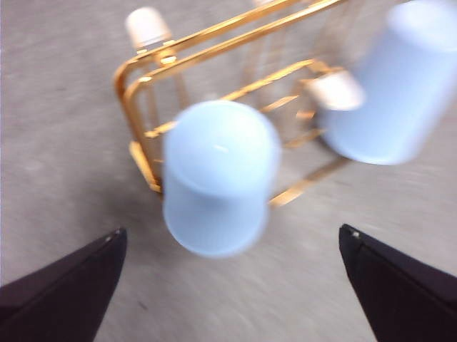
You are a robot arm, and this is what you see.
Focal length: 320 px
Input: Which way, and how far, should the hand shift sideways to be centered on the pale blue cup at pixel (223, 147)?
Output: Left by 0.006 metres
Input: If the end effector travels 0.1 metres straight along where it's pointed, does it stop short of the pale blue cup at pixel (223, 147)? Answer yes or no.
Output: No
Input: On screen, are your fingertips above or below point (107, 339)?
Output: Above
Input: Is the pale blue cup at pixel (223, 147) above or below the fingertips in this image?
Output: Above
